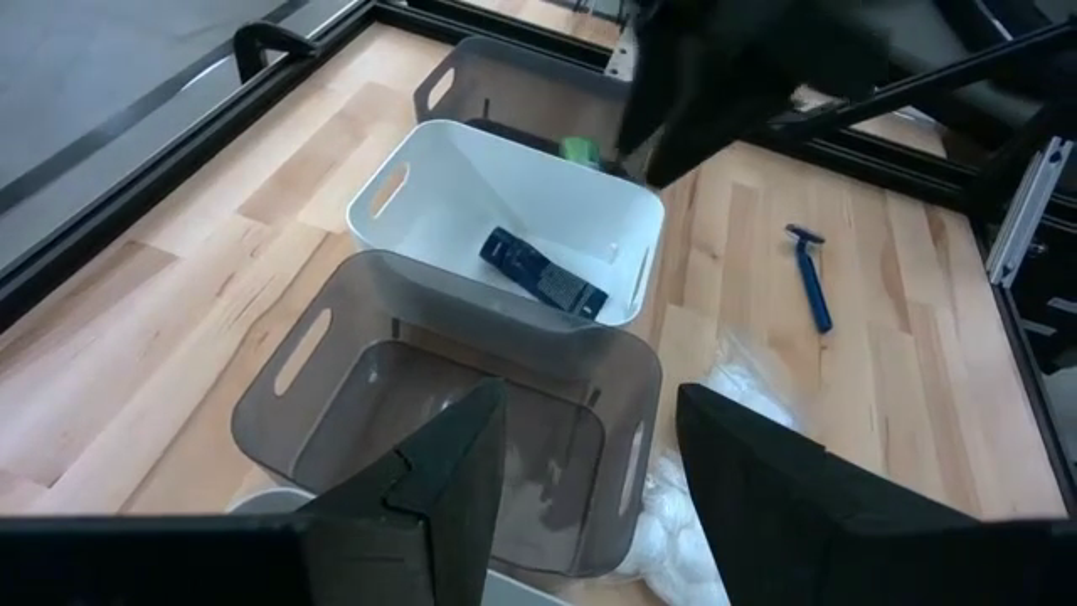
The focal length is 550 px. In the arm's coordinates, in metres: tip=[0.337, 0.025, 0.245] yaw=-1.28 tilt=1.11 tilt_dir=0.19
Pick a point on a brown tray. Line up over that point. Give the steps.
Brown tray: at (303, 364)
Spot straight below the gripper: below the image
Error right in the image ≈ -0.111 m
Error up in the image ≈ 0.121 m
Image right, in the arm's axes = (cos(yaw), sin(yaw)) = (cos(-1.28), sin(-1.28)) = (0.287, -0.958)
Image up, in the arm's axes = (-sin(yaw), cos(yaw)) = (0.958, 0.287)
Move = error right × image right + error up × image up = -0.111 × (0.287, -0.958) + 0.121 × (0.958, 0.287) = (0.084, 0.141) m
Target = tip + move = (0.337, 0.025) + (0.084, 0.141) = (0.421, 0.166) m
Distance to move = √(0.084² + 0.141²) = 0.164 m
Lined up before moving (within 0.02 m)? 0.164 ≥ 0.02, so no
